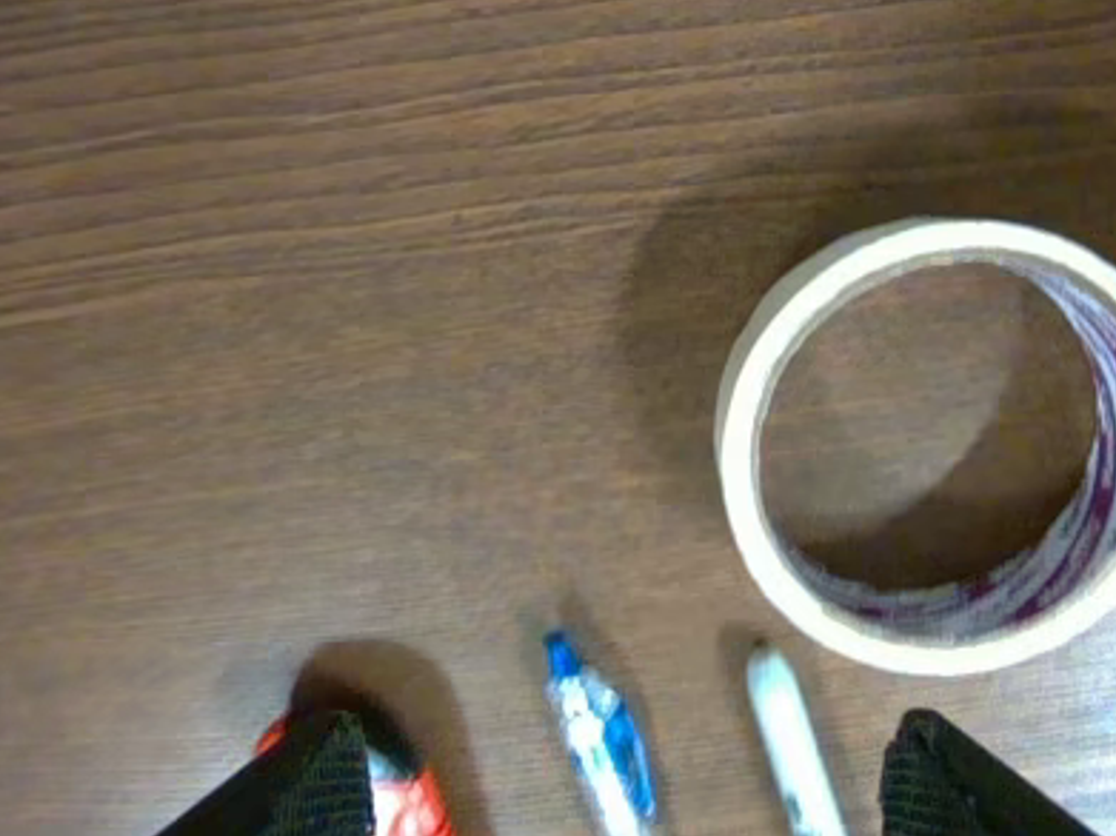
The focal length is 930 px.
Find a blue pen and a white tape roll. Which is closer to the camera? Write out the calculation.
Blue pen: pixel (606, 743), depth ≈ 21.5 cm
White tape roll: pixel (966, 626), depth ≈ 19.4 cm
Comparison: 19.4 < 21.5
Closer to the camera: white tape roll
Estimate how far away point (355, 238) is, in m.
0.19
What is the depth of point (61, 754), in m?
0.22
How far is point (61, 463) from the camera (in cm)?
20.6
